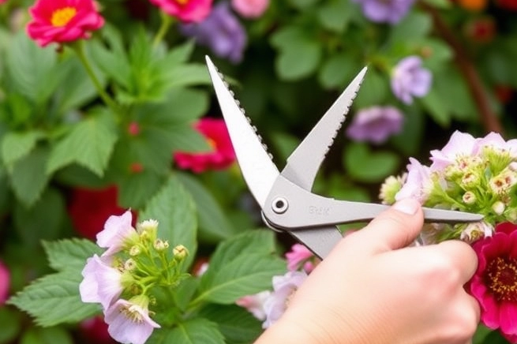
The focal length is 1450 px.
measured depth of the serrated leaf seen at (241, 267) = 760 millimetres
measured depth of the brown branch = 1321 millimetres
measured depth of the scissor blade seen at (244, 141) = 689 millimetres
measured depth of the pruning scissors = 685 millimetres
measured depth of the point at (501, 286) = 679 millimetres
